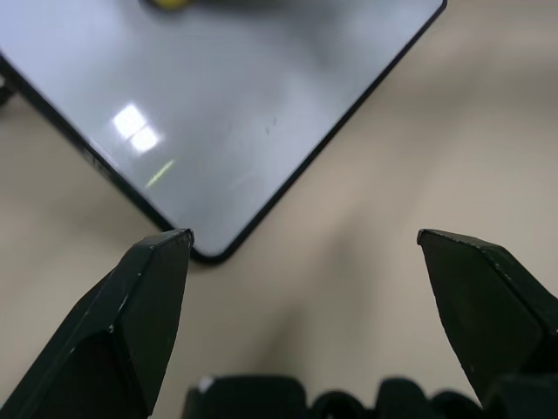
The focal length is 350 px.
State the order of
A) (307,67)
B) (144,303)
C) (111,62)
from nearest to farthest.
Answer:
(144,303), (111,62), (307,67)

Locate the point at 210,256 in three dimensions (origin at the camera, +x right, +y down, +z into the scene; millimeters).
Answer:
(-29, 19, 147)

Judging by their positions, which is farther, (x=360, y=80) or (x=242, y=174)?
(x=360, y=80)

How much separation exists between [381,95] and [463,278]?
168 mm

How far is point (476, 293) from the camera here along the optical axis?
75mm

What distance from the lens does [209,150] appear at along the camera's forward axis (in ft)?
0.501

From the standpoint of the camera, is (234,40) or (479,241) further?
(234,40)

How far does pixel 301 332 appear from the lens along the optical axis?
0.146 metres

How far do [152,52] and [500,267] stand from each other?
0.146 m

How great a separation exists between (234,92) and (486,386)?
144 mm

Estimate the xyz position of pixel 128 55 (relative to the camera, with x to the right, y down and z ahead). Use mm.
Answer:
(-61, -64, 139)

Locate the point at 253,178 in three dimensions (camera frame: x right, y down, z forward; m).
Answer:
(-0.012, -0.015, 0.162)

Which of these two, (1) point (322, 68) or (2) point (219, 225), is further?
(1) point (322, 68)

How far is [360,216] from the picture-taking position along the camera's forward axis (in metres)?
0.180

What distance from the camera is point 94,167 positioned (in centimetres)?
13.1

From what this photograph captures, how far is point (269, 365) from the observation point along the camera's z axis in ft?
0.442

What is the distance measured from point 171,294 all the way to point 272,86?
12.3cm

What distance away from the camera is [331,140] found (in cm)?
19.4

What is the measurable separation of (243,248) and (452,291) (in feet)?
0.319

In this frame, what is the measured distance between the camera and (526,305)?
0.204ft

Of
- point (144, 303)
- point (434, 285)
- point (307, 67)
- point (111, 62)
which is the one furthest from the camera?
point (307, 67)

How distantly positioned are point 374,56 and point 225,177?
12.9cm

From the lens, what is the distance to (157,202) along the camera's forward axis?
0.139 metres
